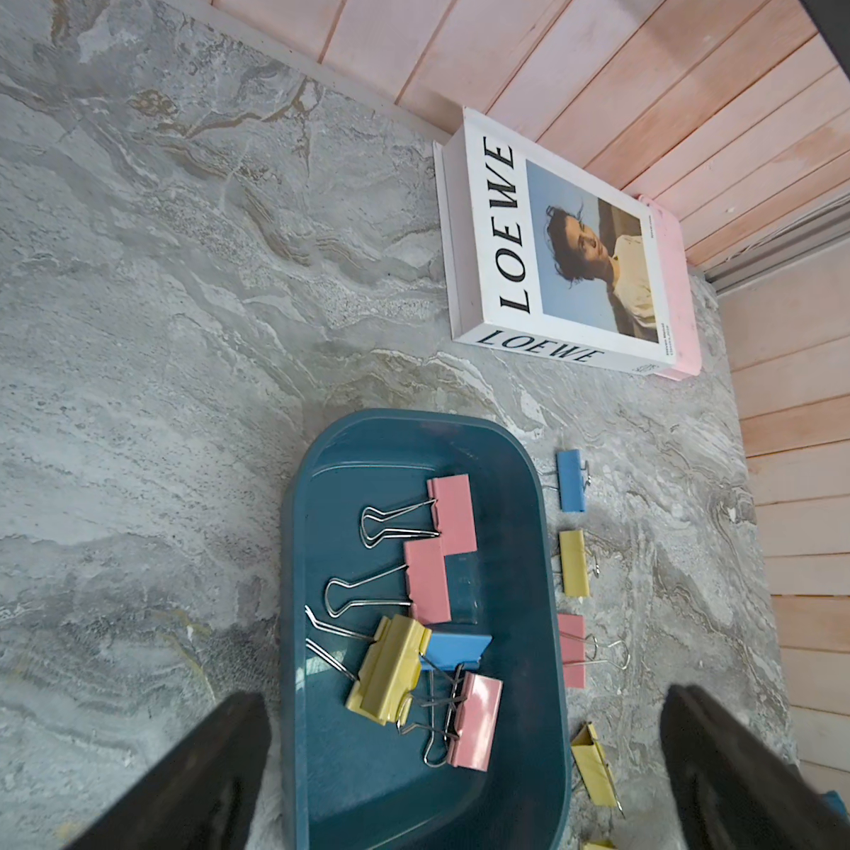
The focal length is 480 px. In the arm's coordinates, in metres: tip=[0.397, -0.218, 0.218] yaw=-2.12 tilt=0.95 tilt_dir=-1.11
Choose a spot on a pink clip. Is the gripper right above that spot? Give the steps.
Pink clip: at (450, 491)
Spot straight below the gripper: (236, 633)
Error right in the image ≈ 0.122 m
Error up in the image ≈ 0.080 m
Image right, in the arm's axes = (cos(yaw), sin(yaw)) = (cos(-2.12), sin(-2.12)) = (-0.522, -0.853)
Image up, in the arm's axes = (-sin(yaw), cos(yaw)) = (0.853, -0.522)
Move = error right × image right + error up × image up = 0.122 × (-0.522, -0.853) + 0.080 × (0.853, -0.522) = (0.005, -0.146) m
Goal = tip + move = (0.397, -0.218) + (0.005, -0.146) = (0.402, -0.364) m
Length of the move = √(0.005² + (-0.146)²) = 0.146 m
Lined up (within 0.02 m)? 0.146 ≥ 0.02, so no
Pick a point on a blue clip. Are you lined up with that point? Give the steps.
Blue clip: at (569, 458)
Spot straight below the gripper: (236, 633)
Error right in the image ≈ 0.250 m
Error up in the image ≈ 0.122 m
Image right, in the arm's axes = (cos(yaw), sin(yaw)) = (cos(-2.12), sin(-2.12)) = (-0.522, -0.853)
Image up, in the arm's axes = (-sin(yaw), cos(yaw)) = (0.853, -0.522)
Move = error right × image right + error up × image up = 0.250 × (-0.522, -0.853) + 0.122 × (0.853, -0.522) = (-0.026, -0.277) m
Goal = tip + move = (0.397, -0.218) + (-0.026, -0.277) = (0.371, -0.495) m
Length of the move = √((-0.026)² + (-0.277)²) = 0.278 m
Lined up (within 0.02 m)? 0.278 ≥ 0.02, so no
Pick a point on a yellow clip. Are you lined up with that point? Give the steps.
Yellow clip: at (587, 754)
Spot straight below the gripper: (236, 633)
Error right in the image ≈ 0.258 m
Error up in the image ≈ -0.093 m
Image right, in the arm's axes = (cos(yaw), sin(yaw)) = (cos(-2.12), sin(-2.12)) = (-0.522, -0.853)
Image up, in the arm's axes = (-sin(yaw), cos(yaw)) = (0.853, -0.522)
Move = error right × image right + error up × image up = 0.258 × (-0.522, -0.853) + (-0.093) × (0.853, -0.522) = (-0.214, -0.172) m
Goal = tip + move = (0.397, -0.218) + (-0.214, -0.172) = (0.183, -0.390) m
Length of the move = √((-0.214)² + (-0.172)²) = 0.275 m
Lined up (within 0.02 m)? 0.275 ≥ 0.02, so no
